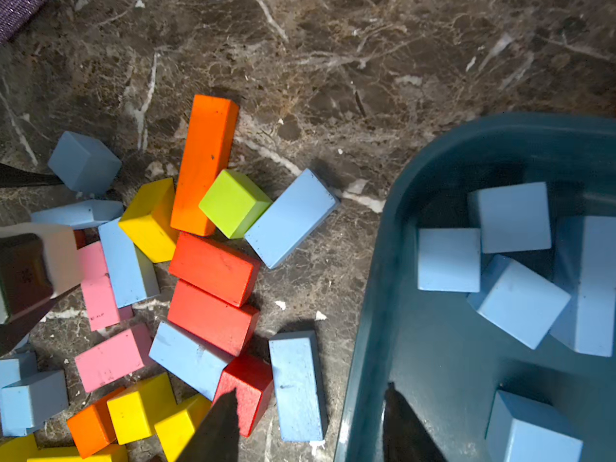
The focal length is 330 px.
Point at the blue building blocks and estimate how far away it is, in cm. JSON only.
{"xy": [517, 299], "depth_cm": 15.8}
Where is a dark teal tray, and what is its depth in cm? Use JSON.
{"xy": [600, 131], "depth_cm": 12.2}
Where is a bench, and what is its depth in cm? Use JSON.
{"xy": [398, 21], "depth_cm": 20.4}
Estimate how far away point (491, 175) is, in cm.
18.6
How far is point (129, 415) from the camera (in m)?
0.22
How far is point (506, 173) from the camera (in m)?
0.18
